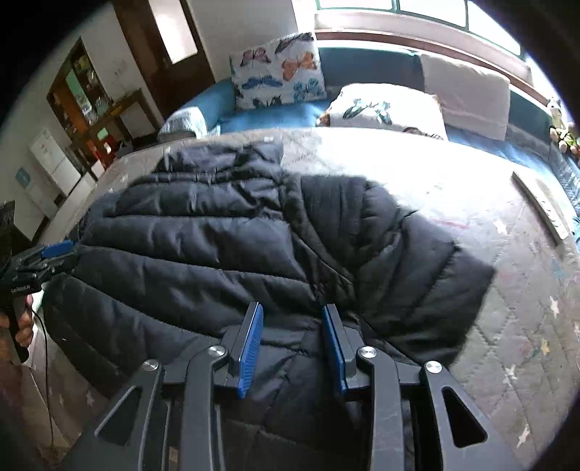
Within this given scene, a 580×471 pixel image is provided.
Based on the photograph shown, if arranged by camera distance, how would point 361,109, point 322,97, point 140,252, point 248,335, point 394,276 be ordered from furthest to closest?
point 322,97
point 361,109
point 140,252
point 394,276
point 248,335

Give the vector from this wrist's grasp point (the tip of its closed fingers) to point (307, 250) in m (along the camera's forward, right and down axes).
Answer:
(0.001, 0.009, -0.036)

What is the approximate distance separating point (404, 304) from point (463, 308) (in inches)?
1.35

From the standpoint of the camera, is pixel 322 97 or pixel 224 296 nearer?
pixel 224 296

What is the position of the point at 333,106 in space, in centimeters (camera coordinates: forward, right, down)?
(85.8, 19.9, -66.0)

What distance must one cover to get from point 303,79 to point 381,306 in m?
1.345

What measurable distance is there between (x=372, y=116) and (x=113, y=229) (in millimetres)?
937

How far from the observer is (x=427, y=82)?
29.71 inches

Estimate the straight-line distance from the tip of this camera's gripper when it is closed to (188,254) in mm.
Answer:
78

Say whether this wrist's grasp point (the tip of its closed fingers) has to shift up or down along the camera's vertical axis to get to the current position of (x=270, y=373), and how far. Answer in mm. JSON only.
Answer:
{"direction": "down", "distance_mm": 28}

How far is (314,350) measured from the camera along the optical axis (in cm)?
10.8

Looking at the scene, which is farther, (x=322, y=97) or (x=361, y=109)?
(x=322, y=97)

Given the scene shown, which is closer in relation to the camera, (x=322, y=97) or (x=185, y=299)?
(x=185, y=299)

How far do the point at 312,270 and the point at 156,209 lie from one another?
0.153 m

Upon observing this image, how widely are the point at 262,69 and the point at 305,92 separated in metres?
0.300

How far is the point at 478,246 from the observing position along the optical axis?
0.176 meters

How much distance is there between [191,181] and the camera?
0.637 feet

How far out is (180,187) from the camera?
0.185 m

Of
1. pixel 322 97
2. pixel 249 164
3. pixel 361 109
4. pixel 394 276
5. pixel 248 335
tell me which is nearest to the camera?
pixel 248 335

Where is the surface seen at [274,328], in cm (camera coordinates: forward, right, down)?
(11.9, -0.9, 4.5)

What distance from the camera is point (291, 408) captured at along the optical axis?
91 mm

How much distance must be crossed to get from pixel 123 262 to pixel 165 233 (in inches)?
1.75

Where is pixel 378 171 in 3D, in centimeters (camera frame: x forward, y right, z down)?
(25.2, 11.1, -9.8)

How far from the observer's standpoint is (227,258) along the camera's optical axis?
0.442ft

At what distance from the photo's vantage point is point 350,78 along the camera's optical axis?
37.25 inches

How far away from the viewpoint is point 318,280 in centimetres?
12.4

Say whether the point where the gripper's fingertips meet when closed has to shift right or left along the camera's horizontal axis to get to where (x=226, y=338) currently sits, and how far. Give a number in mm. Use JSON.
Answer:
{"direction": "left", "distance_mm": 27}
